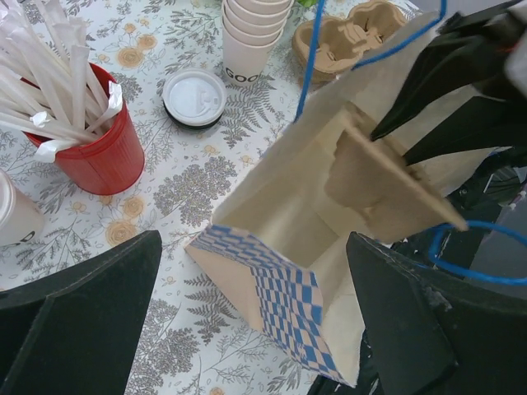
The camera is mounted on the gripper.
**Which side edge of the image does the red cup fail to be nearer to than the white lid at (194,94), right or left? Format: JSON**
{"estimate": "right"}

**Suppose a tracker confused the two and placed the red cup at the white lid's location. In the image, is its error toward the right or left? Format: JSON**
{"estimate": "right"}

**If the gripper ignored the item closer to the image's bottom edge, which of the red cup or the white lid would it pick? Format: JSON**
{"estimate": "the white lid"}

